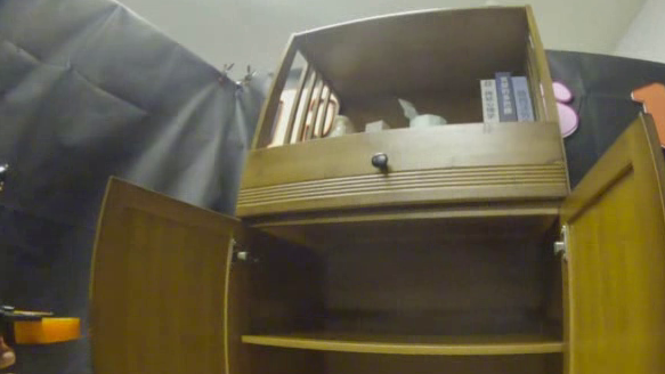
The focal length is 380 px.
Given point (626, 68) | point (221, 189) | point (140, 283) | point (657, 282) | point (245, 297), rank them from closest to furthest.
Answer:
point (657, 282) < point (140, 283) < point (245, 297) < point (626, 68) < point (221, 189)

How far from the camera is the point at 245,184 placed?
55.4cm

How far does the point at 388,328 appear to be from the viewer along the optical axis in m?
0.632

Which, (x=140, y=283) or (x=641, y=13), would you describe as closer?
(x=140, y=283)

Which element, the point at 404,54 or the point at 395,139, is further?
the point at 404,54

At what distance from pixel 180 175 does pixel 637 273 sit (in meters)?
1.032

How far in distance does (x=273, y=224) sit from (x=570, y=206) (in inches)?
15.12

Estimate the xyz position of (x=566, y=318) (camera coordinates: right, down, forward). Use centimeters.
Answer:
(24.1, 15.3, 29.8)

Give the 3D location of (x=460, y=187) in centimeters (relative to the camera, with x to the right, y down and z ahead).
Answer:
(14.9, -0.1, 41.1)

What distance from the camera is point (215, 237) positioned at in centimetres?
47.7

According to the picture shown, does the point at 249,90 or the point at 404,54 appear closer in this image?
the point at 404,54

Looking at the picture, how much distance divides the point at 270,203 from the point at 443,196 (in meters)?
0.241

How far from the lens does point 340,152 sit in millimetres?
504

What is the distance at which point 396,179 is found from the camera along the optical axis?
45.1 cm

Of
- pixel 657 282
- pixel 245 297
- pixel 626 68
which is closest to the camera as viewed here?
pixel 657 282

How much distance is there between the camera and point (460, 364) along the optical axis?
0.564m

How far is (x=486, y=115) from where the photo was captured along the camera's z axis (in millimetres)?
662

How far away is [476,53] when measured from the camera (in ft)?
2.506

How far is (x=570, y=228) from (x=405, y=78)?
2.321 feet

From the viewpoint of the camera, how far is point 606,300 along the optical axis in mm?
202

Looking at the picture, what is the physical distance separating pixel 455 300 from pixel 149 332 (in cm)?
51.4

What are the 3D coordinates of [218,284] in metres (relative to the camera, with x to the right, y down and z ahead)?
(-0.161, 0.137, 0.465)

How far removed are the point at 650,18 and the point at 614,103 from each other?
1.047m
